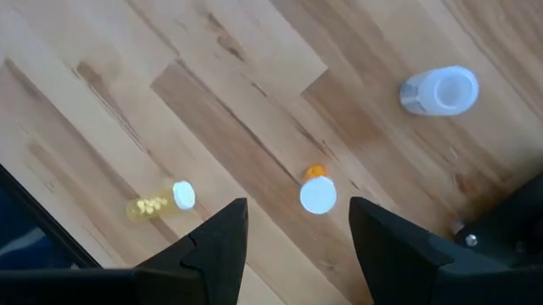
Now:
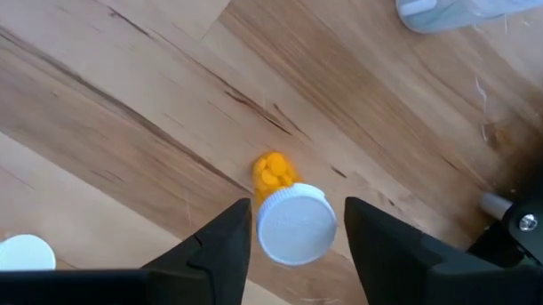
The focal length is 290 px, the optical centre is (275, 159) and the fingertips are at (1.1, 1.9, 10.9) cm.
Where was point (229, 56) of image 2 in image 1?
[304, 112]
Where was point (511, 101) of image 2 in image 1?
[475, 163]
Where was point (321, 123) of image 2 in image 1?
[348, 155]
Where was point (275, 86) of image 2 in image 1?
[325, 131]
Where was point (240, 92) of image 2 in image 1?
[307, 131]
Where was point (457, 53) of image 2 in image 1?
[438, 129]
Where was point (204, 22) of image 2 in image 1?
[295, 94]
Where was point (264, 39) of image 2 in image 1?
[324, 106]
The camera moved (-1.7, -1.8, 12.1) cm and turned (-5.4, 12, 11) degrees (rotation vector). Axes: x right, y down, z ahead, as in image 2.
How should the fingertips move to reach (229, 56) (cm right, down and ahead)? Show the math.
In image 1: (304, 112)
Lens distortion: small
Corrected for the turn = (304, 112) rotated by (5.4, -12, -11) degrees = (231, 84)
Parallax in y = 84 − 56 = 28 px
Pixels from centre = 84 − 159 = -75 px
Depth = (focal length × move down − pixels from centre × move ahead) ÷ parallax = (290 × (-1.8) − (-75) × 12.1) ÷ 28 = (-522 − (-907.5)) ÷ 28 = 385.5 ÷ 28 = 13.8 cm
Right of the camera = (x − centre x) × depth ÷ focal length = (229 − 275) × 13.8 ÷ 290 = -2.2 cm
Down from the camera = (y − centre y) × depth ÷ focal length = (56 − 159) × 13.8 ÷ 290 = -4.9 cm
Offset = (right, down, depth) − fingertips = (-2.2, -4.9, 13.8) − (1.1, 1.9, 10.9) = (-3.3, -6.8, 2.9) cm
Would the fingertips close on that exact spot? no
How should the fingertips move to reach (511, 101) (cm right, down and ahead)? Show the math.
In image 1: (475, 163)
Lens distortion: small
Corrected for the turn = (475, 163) rotated by (5.4, -12, -11) degrees = (392, 108)
Parallax in x = 392 − 511 = -119 px
Pixels from centre = 392 − 275 = 117 px
Depth = (focal length × move right − pixels from centre × move ahead) ÷ parallax = (290 × (-1.7) − 117 × 12.1) ÷ (-119) = (-493 − 1415.7) ÷ (-119) = -1908.7 ÷ (-119) = 16.0 cm
Right of the camera ≈ 13.2 cm
Down from the camera ≈ -3.3 cm
Offset = (right, down, depth) − fingertips = (13.2, -3.3, 16.0) − (1.1, 1.9, 10.9) = (12.1, -5.2, 5.1) cm
Would the fingertips close on that exact spot? no
